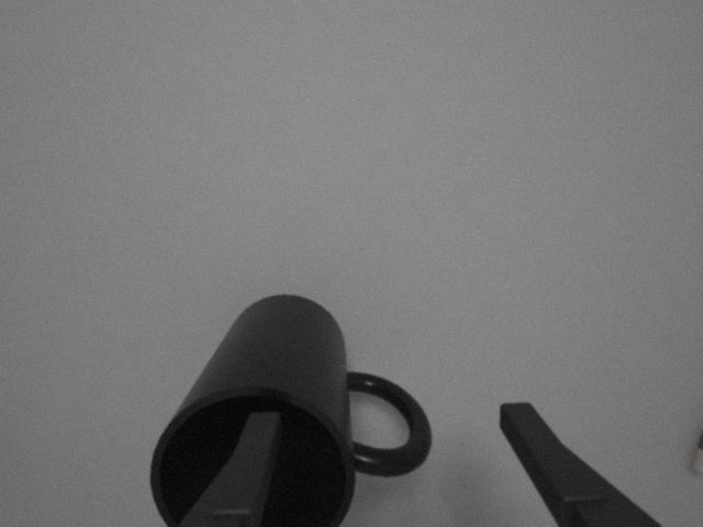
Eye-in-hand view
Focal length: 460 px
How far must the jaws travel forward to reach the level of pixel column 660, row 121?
~0.124 meters.
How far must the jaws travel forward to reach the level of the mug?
~0.024 meters.
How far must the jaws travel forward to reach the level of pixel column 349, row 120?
~0.118 meters.
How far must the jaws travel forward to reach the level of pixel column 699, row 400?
~0.125 meters.
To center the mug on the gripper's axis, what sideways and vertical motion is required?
0.028 meters left; 0.004 meters up.
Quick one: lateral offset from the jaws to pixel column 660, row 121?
0.152 meters right.
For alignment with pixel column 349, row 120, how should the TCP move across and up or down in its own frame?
0.012 meters left; 0.100 meters up.
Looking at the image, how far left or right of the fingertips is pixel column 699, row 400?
0.198 meters right.
